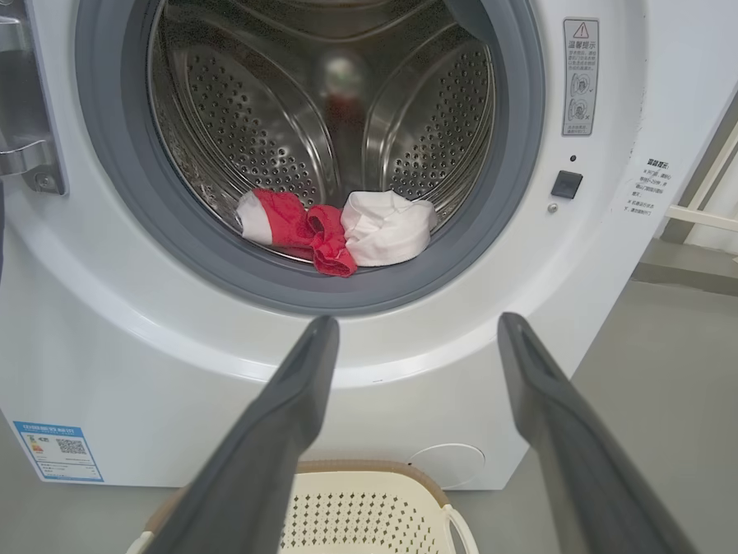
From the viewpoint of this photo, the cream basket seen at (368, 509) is 45.8 cm away.
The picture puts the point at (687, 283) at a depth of 118.7 cm.
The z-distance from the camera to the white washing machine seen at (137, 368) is 38.8 cm.
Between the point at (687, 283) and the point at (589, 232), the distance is 120.5 cm.
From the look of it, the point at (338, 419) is 43.6 cm from the camera.
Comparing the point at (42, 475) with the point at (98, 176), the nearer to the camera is the point at (98, 176).
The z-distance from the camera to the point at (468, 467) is 50.1 cm.
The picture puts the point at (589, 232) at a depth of 32.4 cm.
